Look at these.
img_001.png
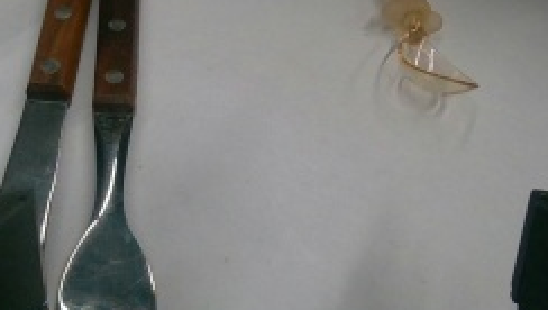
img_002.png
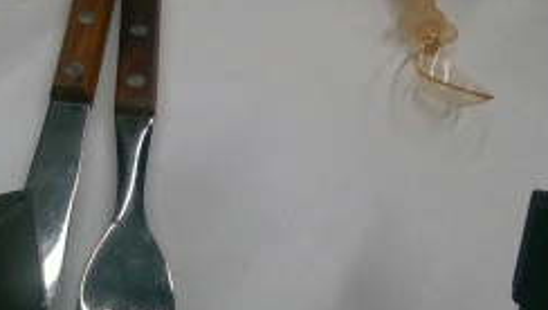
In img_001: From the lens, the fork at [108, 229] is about 12.9 centimeters away.
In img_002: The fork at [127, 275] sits 12.5 centimeters from the camera.
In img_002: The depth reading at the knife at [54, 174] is 13.7 centimeters.
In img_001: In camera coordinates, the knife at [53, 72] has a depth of 15.1 centimeters.
